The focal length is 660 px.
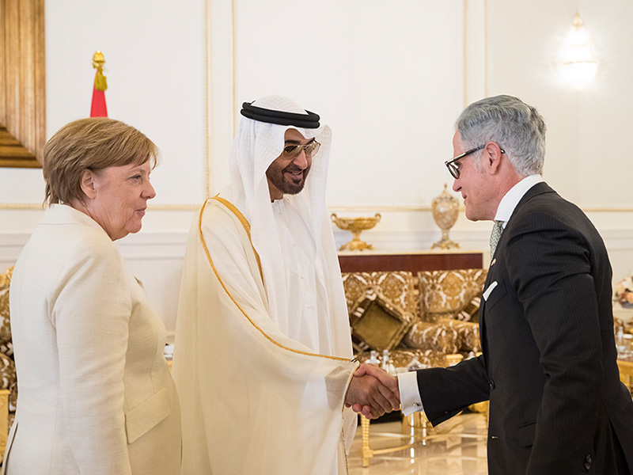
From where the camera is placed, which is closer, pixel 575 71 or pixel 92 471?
pixel 92 471

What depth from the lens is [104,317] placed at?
158 cm

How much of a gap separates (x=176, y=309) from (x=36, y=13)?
2.82 meters

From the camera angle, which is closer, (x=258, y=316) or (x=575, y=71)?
(x=258, y=316)

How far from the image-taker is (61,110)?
5.73 metres

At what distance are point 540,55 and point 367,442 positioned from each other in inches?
199

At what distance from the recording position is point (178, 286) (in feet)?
19.6

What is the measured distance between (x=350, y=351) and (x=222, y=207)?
834 millimetres

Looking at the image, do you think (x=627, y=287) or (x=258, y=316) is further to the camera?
(x=627, y=287)

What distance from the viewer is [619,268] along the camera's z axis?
7746mm

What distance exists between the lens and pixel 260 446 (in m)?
2.23

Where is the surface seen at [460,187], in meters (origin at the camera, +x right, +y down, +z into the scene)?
(0.44, -0.15, 2.02)

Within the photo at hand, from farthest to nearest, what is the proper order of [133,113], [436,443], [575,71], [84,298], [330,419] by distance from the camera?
1. [575,71]
2. [133,113]
3. [436,443]
4. [330,419]
5. [84,298]

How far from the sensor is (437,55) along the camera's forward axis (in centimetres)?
709

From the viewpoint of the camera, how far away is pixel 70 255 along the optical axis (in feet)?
5.20

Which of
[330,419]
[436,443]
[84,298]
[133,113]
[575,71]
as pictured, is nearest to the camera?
[84,298]

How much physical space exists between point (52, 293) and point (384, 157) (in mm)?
5589

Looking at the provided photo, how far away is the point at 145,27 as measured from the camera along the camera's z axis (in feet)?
19.7

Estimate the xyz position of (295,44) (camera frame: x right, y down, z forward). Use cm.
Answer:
(-21, -191, 655)

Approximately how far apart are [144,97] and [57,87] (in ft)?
2.41

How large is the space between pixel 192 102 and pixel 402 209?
7.85 feet

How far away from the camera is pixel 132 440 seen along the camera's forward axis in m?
1.71

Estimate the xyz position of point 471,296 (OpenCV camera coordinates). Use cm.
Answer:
(149, 57, 635)
